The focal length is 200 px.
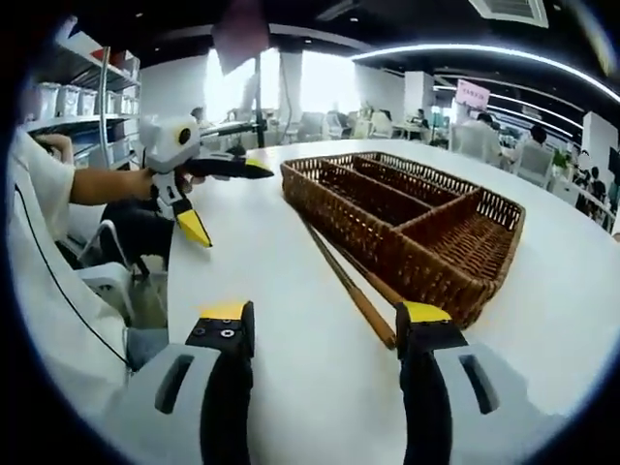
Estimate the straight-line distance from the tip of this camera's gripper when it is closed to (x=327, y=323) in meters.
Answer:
0.030

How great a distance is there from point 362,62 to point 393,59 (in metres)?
0.933

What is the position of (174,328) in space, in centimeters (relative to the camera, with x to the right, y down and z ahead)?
(-12.0, 9.3, 11.7)

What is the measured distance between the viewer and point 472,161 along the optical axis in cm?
77.3

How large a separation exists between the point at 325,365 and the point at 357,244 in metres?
0.117

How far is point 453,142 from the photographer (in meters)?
1.796

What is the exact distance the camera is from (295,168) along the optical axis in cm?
36.6

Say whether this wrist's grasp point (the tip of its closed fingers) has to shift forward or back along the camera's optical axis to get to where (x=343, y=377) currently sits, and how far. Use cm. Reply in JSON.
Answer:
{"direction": "back", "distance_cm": 2.7}

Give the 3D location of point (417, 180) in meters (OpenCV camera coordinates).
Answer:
(0.155, -0.057, 0.302)

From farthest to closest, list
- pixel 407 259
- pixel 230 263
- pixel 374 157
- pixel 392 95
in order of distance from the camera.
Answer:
pixel 392 95 > pixel 374 157 > pixel 230 263 > pixel 407 259

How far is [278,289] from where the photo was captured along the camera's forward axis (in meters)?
0.171

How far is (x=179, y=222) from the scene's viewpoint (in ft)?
0.612

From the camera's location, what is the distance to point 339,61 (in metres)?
3.971

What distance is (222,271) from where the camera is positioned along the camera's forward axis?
18.5 cm

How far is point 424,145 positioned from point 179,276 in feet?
3.962

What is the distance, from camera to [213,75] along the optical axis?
2.959 meters

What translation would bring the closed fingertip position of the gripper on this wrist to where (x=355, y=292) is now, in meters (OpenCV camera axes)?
(0.018, 0.009, 0.037)

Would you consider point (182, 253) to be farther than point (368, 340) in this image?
Yes

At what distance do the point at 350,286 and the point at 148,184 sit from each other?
0.955 ft

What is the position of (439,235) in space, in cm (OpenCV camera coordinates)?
(14.4, 2.4, 21.9)

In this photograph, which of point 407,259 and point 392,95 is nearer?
point 407,259

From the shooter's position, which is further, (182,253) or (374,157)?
(374,157)

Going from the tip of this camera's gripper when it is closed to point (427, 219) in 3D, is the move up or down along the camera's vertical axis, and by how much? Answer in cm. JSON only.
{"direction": "up", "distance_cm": 5.2}

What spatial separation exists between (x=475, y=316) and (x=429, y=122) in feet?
16.040

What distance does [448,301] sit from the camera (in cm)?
11.7

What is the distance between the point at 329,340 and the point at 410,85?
6.356 m

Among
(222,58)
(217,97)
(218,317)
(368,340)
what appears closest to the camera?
(218,317)
